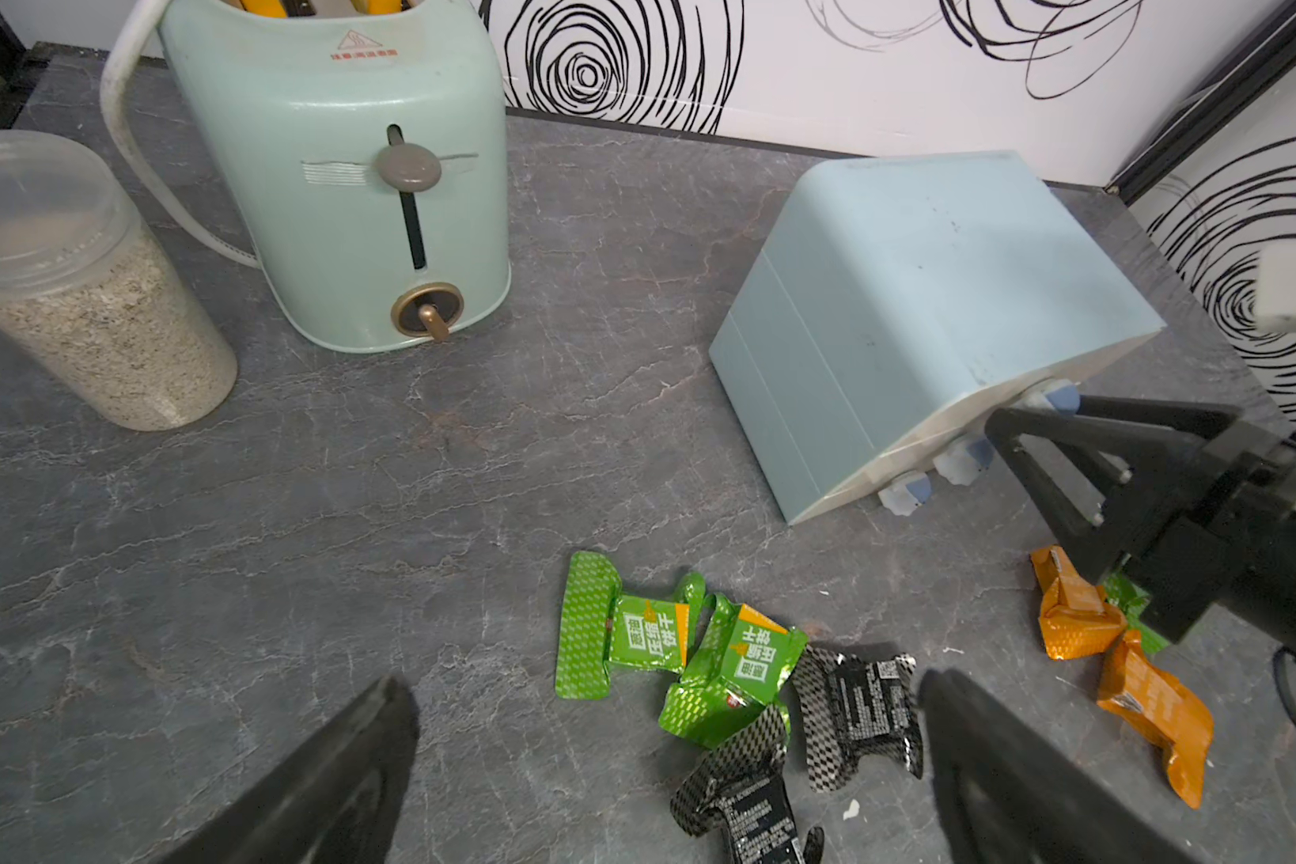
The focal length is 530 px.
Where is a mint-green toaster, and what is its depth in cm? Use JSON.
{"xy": [348, 114], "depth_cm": 20.9}
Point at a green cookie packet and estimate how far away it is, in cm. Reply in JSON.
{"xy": [617, 628], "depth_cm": 27.7}
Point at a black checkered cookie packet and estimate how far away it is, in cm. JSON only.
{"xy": [859, 720], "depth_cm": 28.7}
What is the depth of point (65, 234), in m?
0.207
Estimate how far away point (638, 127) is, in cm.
55.6
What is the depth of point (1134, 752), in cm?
33.9
